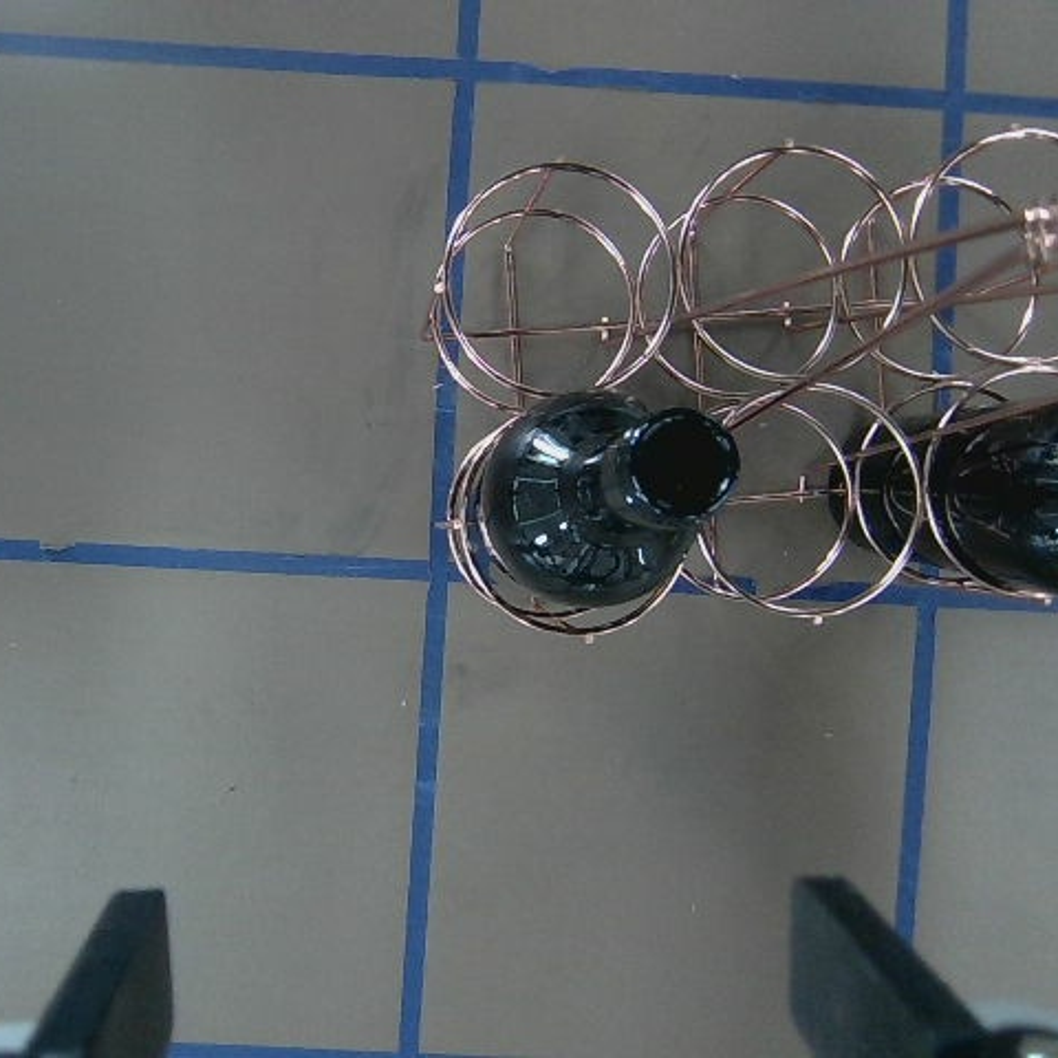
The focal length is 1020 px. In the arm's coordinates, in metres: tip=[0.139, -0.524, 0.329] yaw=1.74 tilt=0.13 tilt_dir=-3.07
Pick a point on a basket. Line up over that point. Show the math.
Basket: at (1050, 223)
Where the gripper would land: (418, 674)
Error right in the picture ~ 0.103 m
Error up in the picture ~ 0.111 m
Picture right, in the arm's axes = (cos(yaw), sin(yaw)) = (cos(1.74), sin(1.74)) = (-0.168, 0.986)
Picture up, in the arm's axes = (-sin(yaw), cos(yaw)) = (-0.986, -0.168)
Move = error right * picture right + error up * picture up = 0.103 * (-0.168, 0.986) + 0.111 * (-0.986, -0.168) = (-0.127, 0.083) m
New position = tip + move = (0.139, -0.524) + (-0.127, 0.083) = (0.012, -0.441) m
Length of the move = sqrt((-0.127)**2 + 0.083**2) = 0.152 m
Lined up before moving (within 0.02 m)? 0.152 >= 0.02, so no
